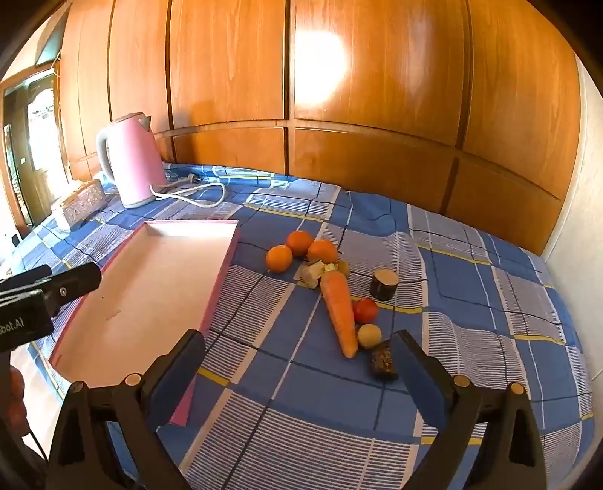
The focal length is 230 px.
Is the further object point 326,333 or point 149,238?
point 149,238

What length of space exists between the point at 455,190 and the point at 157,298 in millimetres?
606

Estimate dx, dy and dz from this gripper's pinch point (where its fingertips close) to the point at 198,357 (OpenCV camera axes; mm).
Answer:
(-46, 7, -36)

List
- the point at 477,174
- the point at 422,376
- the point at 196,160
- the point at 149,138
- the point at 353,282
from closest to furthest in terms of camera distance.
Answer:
the point at 422,376, the point at 353,282, the point at 477,174, the point at 149,138, the point at 196,160

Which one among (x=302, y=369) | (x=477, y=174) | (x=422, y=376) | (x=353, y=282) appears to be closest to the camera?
(x=422, y=376)

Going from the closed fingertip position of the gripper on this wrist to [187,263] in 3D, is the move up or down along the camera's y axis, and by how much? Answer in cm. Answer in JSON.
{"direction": "up", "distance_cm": 3.6}

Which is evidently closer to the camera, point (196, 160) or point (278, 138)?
point (278, 138)

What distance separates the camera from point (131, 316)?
229 mm

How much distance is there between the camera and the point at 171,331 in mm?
222

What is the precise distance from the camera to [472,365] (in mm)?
188

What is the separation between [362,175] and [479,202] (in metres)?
0.301

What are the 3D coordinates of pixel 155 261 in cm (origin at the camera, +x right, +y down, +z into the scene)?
(-22.0, -0.3, 31.2)

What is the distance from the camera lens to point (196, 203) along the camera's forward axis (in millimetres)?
440

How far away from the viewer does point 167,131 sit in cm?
55.8

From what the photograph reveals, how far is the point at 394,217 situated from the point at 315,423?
380mm

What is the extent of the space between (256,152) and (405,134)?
359mm

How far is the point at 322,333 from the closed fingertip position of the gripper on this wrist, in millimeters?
118

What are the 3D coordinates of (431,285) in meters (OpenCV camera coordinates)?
(0.181, 0.029, 0.273)

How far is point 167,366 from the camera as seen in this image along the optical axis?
7.2 centimetres

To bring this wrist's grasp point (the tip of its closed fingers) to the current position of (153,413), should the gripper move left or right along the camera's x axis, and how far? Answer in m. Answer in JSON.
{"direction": "left", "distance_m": 0.049}

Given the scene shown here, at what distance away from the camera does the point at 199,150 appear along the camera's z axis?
568 millimetres

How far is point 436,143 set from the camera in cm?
38.1

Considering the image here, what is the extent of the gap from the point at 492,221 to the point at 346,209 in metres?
0.394

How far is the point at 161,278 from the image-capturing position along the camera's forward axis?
285 mm

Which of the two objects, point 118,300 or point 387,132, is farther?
point 387,132

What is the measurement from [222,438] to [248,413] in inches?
1.33

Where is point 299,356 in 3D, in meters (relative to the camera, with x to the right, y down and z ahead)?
(0.002, 0.091, 0.214)
